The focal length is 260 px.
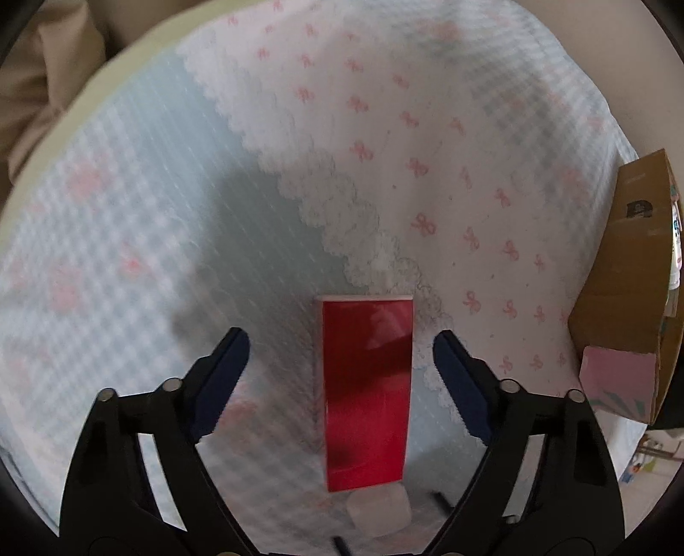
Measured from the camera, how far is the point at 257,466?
0.336 ft

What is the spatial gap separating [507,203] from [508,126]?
0.06m

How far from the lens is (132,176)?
0.11 metres

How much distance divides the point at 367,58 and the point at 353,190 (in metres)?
0.10

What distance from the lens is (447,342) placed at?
3.56 inches

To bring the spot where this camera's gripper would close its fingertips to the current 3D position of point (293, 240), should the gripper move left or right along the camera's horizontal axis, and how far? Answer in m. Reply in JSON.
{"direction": "left", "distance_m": 0.022}

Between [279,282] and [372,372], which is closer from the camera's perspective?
[372,372]

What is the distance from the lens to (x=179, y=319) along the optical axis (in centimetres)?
10.6

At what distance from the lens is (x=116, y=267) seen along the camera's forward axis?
102mm

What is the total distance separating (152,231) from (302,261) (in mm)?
80

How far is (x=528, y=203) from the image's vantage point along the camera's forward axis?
0.13m

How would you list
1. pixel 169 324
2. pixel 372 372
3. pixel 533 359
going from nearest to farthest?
pixel 372 372
pixel 169 324
pixel 533 359

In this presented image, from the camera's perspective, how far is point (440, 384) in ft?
0.39

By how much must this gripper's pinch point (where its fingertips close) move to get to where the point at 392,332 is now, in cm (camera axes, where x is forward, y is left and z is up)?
(-4.4, -1.7, 1.1)

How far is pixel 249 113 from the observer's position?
117mm

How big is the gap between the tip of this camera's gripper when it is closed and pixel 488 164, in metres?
0.13

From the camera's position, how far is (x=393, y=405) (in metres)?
0.08

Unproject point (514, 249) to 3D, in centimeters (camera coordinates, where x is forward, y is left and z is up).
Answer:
(12.8, -9.8, 0.8)

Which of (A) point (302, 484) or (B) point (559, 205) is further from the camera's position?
(B) point (559, 205)

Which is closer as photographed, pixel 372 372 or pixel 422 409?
pixel 372 372

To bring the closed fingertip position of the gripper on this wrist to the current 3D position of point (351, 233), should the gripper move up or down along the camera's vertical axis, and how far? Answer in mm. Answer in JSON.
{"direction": "up", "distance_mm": 48}

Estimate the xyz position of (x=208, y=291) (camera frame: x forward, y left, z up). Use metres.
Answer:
(0.109, 0.062, -0.013)

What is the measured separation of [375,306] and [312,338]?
0.129 ft

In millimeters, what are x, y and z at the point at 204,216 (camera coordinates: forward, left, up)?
(111, 65, 22)

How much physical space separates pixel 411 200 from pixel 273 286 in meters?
0.08

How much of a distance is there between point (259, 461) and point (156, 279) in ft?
0.35

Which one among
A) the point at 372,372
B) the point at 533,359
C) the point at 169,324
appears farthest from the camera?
the point at 533,359
